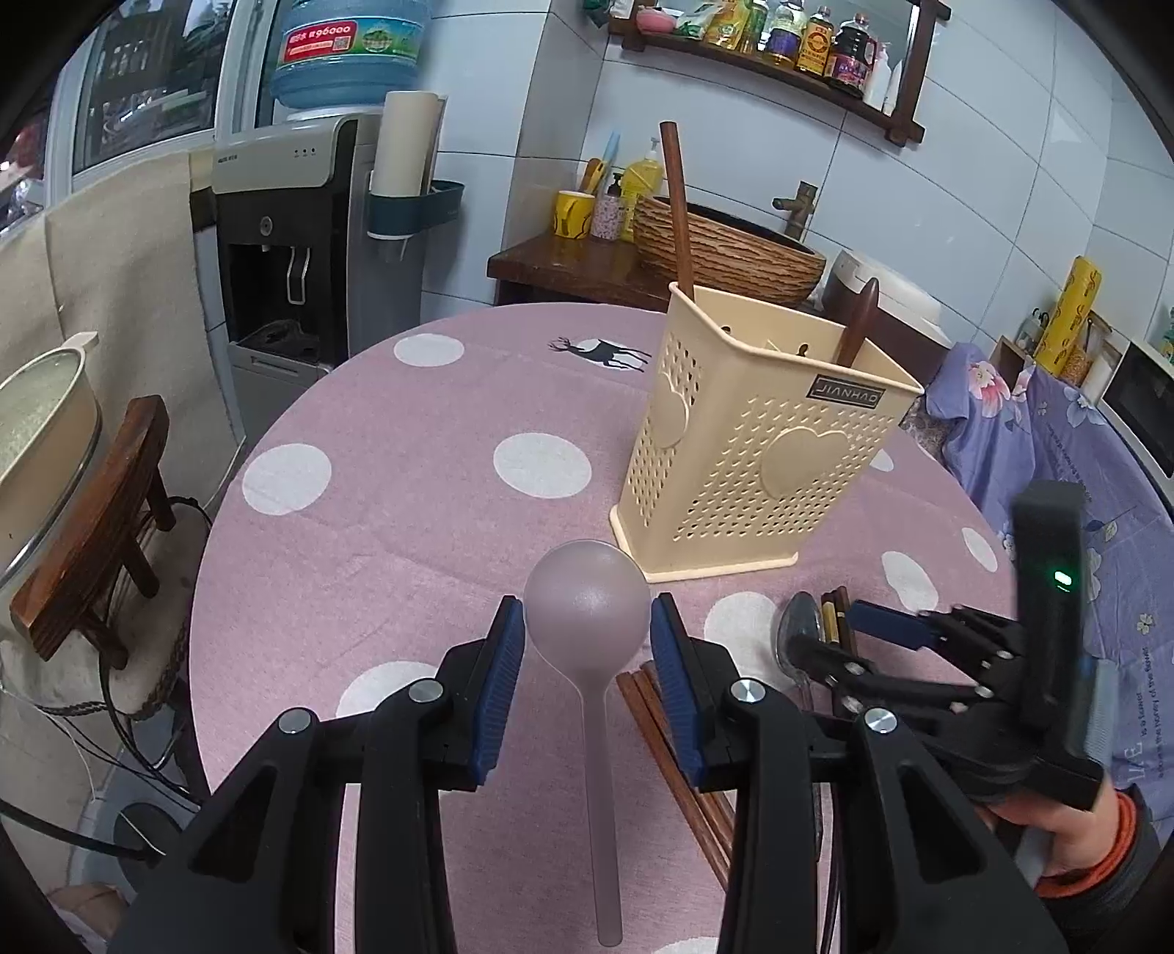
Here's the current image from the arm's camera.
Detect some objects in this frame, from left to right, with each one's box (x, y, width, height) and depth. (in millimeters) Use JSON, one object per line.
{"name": "black water dispenser", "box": [212, 111, 214, 333], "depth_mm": 553}
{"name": "yellow cup", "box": [553, 190, 42, 48], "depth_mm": 840}
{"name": "beige plastic utensil basket", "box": [610, 283, 312, 300], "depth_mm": 187}
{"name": "brown wooden chopstick", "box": [616, 673, 113, 217], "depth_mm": 149}
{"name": "yellow soap bottle", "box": [619, 136, 45, 106], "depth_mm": 844}
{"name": "brown wooden chopstick", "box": [631, 666, 102, 194], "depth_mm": 159}
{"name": "brown woven basin", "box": [633, 197, 192, 108], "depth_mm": 616}
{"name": "brown wooden chopstick", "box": [660, 120, 36, 179], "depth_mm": 155}

